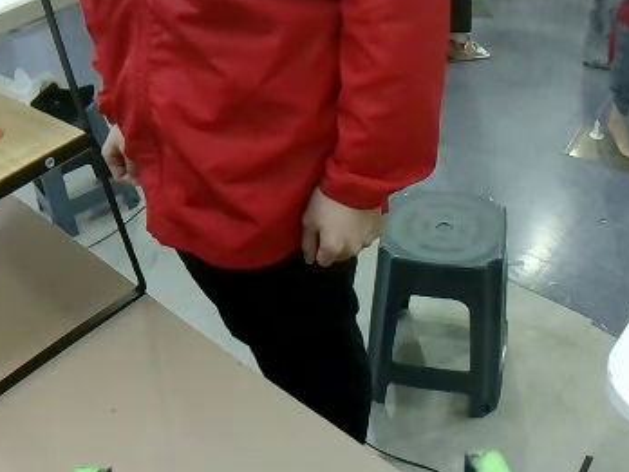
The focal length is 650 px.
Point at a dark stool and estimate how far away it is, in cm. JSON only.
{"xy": [445, 246], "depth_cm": 127.3}
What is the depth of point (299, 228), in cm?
65.5
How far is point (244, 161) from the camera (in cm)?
59.5
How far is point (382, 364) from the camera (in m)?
1.418
